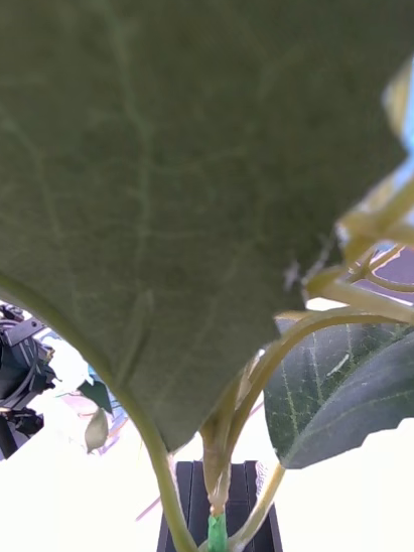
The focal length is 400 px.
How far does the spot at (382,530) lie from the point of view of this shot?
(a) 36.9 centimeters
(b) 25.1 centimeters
a
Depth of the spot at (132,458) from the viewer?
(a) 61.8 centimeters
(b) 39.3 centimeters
a
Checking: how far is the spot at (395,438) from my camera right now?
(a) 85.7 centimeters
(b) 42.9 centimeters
b
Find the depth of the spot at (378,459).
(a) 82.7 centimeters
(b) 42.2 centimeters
b
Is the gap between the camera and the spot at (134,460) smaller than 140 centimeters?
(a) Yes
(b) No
a
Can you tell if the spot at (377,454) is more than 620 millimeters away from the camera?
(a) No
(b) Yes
a
